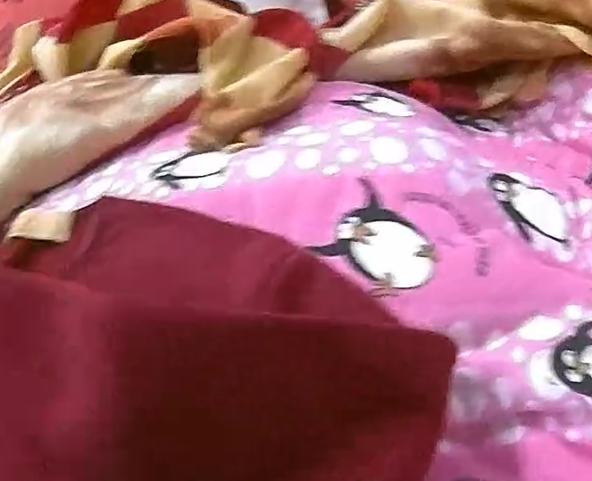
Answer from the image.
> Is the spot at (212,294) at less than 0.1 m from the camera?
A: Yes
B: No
B
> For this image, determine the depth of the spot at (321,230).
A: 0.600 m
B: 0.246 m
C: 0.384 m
B
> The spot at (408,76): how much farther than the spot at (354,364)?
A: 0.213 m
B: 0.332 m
A
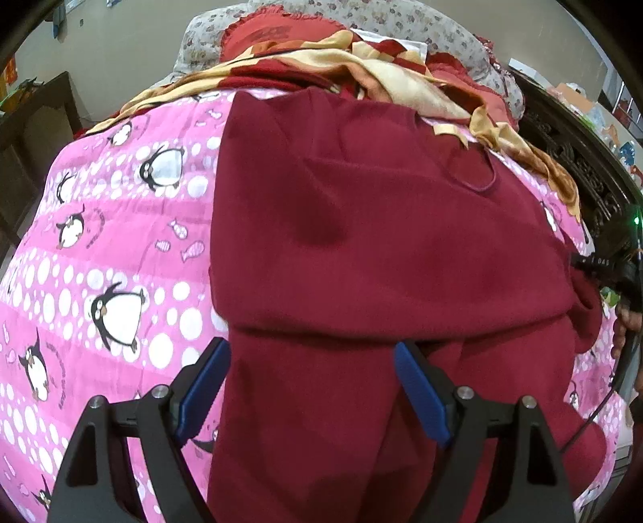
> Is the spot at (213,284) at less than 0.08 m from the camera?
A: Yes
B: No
B
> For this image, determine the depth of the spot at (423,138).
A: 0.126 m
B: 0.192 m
B
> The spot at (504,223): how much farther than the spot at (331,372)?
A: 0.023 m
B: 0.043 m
B
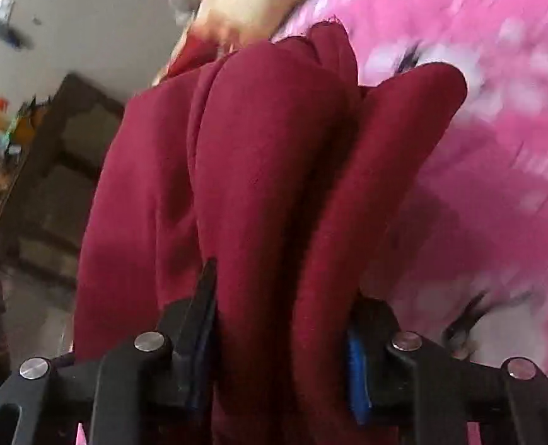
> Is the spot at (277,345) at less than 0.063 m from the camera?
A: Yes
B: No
B
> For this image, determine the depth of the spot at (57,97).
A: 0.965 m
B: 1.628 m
B
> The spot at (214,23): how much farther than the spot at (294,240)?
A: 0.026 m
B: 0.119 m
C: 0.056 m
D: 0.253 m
D
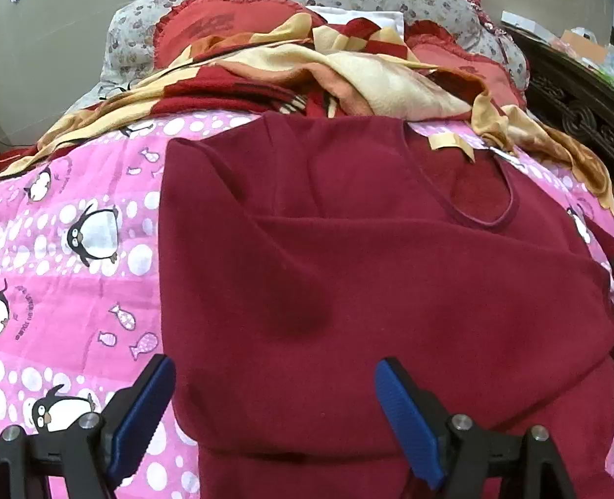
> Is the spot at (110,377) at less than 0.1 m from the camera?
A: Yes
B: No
B
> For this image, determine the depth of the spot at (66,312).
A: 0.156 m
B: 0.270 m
A
